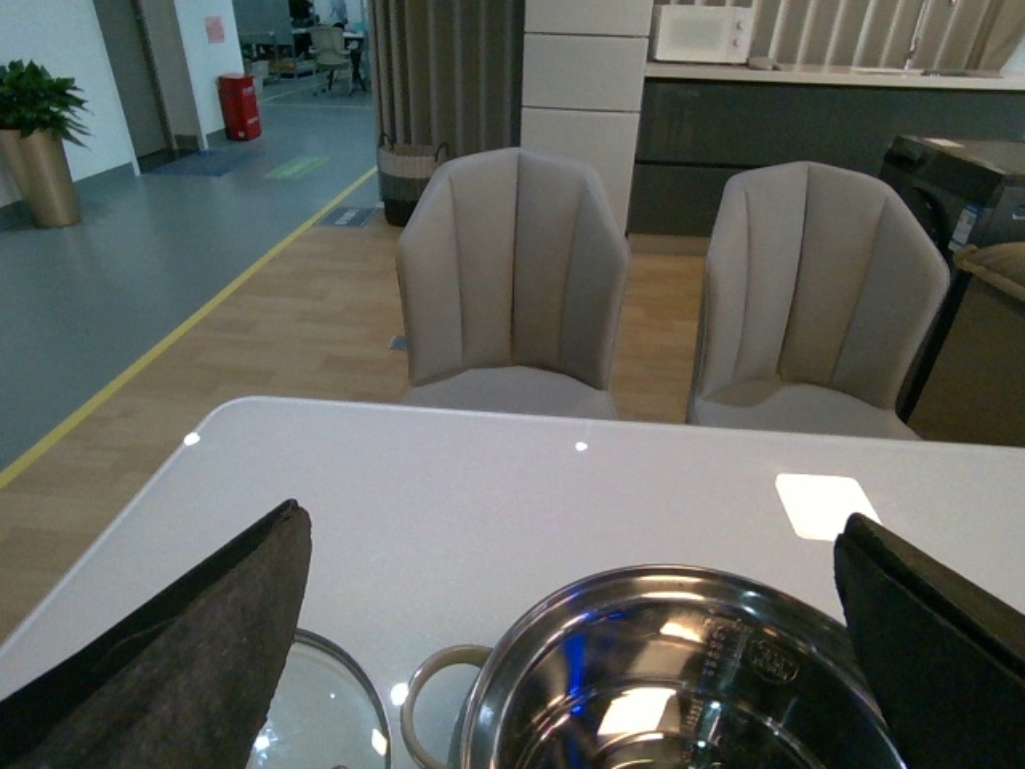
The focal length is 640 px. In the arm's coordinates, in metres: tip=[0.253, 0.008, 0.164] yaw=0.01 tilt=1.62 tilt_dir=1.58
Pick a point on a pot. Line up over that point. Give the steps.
Pot: pixel (641, 580)
Going straight down, the gripper lands: below the image
Error right in the image ≈ 0.075 m
Error up in the image ≈ 0.206 m
Image right, in the arm's axes = (cos(yaw), sin(yaw)) = (cos(0.01), sin(0.01)) = (1.000, 0.010)
Image up, in the arm's axes = (-sin(yaw), cos(yaw)) = (-0.010, 1.000)
Move = error right * image right + error up * image up = 0.075 * (1.000, 0.010) + 0.206 * (-0.010, 1.000) = (0.073, 0.207) m
Target = tip + move = (0.253, 0.008) + (0.073, 0.207) = (0.326, 0.215) m
Length of the move = sqrt(0.073^2 + 0.207^2) = 0.219 m
Already lined up (within 0.02 m)? 0.219 >= 0.02, so no
